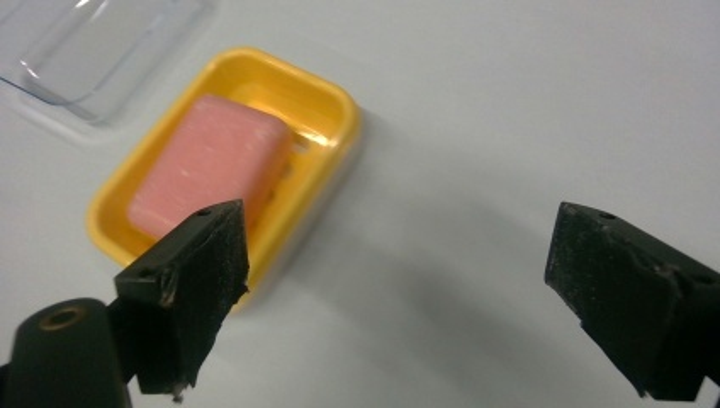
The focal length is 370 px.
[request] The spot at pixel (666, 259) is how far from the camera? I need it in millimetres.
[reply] 65 mm
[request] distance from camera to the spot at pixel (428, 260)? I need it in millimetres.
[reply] 194 mm
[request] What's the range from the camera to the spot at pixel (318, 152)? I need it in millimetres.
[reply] 207 mm
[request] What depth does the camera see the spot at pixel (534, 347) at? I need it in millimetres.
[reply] 176 mm
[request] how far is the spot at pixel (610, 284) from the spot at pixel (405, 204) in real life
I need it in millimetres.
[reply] 134 mm
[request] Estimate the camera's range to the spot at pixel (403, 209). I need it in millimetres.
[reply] 204 mm
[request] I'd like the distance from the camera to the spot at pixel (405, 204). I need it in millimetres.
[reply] 205 mm
